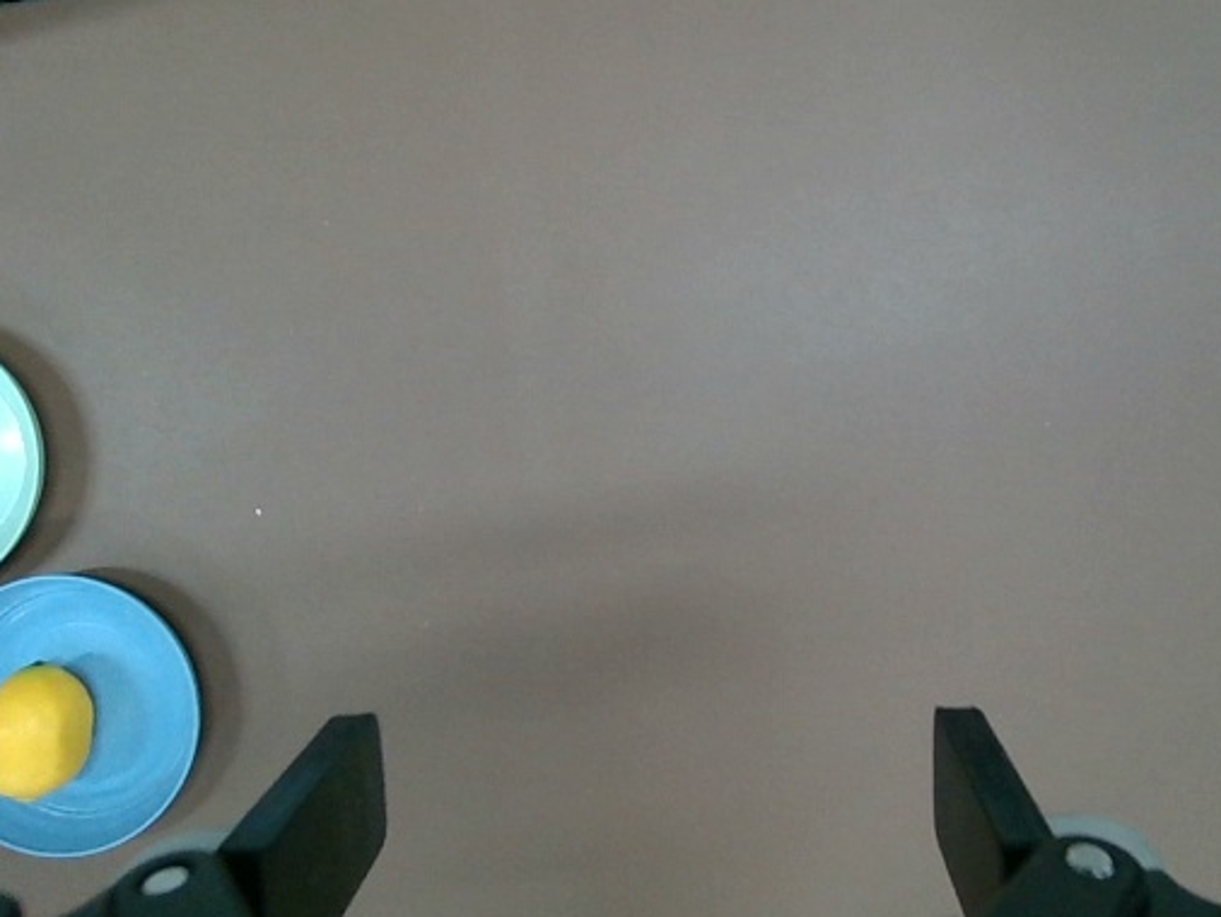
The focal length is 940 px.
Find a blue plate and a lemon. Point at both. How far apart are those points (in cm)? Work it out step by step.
Blue plate: at (155, 734), depth ≈ 66.2 cm
Lemon: at (34, 734), depth ≈ 61.2 cm
Difference across the image ≈ 5.3 cm
Depth difference = 66.2 − 61.2 = 5.0 cm
Distance = √(difference across the image² + depth difference²) = √(5.3² + 5.0²) = 7.3 cm
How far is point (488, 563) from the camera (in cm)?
66.1
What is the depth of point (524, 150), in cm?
65.4
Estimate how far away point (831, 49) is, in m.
0.645
